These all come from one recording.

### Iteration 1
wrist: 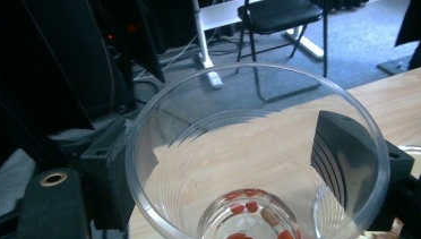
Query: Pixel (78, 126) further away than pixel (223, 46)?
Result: no
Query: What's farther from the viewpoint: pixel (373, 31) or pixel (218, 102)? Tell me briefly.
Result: Pixel (373, 31) lies farther out.
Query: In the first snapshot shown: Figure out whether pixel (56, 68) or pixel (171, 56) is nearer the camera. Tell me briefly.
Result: It looks like pixel (56, 68) is nearer.

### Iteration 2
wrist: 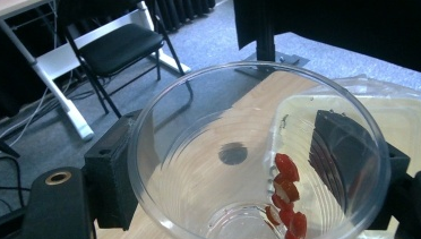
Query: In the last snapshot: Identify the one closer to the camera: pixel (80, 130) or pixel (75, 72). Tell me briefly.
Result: Pixel (80, 130) sits closer.
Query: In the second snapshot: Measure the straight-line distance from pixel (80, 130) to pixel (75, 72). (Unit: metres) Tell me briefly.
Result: About 0.59 meters, straight-line.
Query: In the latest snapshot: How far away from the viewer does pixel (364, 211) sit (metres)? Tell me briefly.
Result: Maybe 0.06 meters.
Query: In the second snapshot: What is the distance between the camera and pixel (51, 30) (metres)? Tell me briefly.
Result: Roughly 1.58 meters.
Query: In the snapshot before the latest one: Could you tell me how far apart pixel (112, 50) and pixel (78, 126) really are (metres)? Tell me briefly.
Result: They're about 0.66 meters apart.
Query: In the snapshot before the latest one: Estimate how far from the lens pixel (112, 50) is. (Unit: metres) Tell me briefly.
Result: About 1.66 meters.
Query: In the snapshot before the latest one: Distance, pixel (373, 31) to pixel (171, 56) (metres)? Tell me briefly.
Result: I get 1.57 meters.
